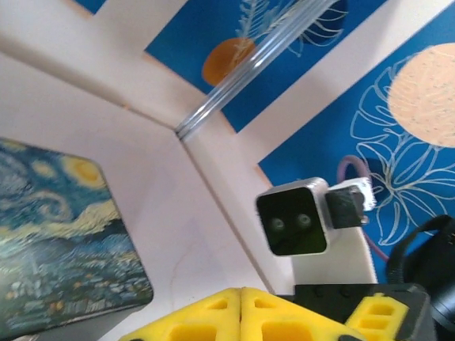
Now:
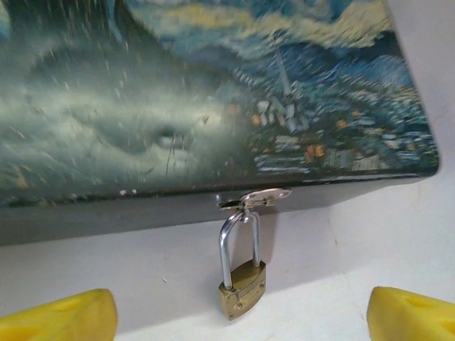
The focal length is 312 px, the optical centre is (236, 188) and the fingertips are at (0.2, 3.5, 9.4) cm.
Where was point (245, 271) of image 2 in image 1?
out of view
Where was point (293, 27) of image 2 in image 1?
[42, 230]
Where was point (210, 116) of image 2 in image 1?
out of view
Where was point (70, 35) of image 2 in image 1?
out of view
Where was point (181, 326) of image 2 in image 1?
out of view
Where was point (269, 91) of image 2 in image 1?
[21, 274]
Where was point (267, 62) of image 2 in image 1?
[21, 256]
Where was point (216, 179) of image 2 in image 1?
out of view
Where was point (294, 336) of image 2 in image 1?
out of view
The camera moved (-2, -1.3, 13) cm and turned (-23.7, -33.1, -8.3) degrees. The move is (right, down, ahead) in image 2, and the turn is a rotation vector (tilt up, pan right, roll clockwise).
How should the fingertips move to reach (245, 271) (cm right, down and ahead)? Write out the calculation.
Same point in image 1: out of view, so can't triangulate
Depth ≈ 17.0 cm
Right of the camera = (x - centre x) × depth / focal length = (245 - 236) × 17.0 / 312 = 0.5 cm
Down from the camera = (y - centre y) × depth / focal length = (271 - 188) × 17.0 / 312 = 4.5 cm
From the fingertips = (right, down, depth) - fingertips = (0.5, 4.5, 17.0) - (0.2, 3.5, 9.4) = (0.3, 1.0, 7.6) cm
Between the fingers? no
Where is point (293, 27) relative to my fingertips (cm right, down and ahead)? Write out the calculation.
Same point in image 1: (42, 230)
Lens distortion: small
Without the rotation = (42, 230) rotated by (23.7, 33.1, 8.3) degrees = (247, 86)
Shift in y = 86 - 27 = 59 px
Pixels from centre = 86 - 188 = -102 px
Depth = (focal length × move down - pixels from centre × move ahead) / shift = (312 × (-1.3) - (-102) × 13) / 59 = (-405.6 - (-1326)) / 59 = 920.4 / 59 = 15.6 cm
Right of the camera = (x - centre x) × depth / focal length = (293 - 236) × 15.6 / 312 = 2.8 cm
Down from the camera = (y - centre y) × depth / focal length = (27 - 188) × 15.6 / 312 = -8.0 cm
From the fingertips = (right, down, depth) - fingertips = (2.8, -8.0, 15.6) - (0.2, 3.5, 9.4) = (2.6, -11.5, 6.2) cm
Between the fingers? no
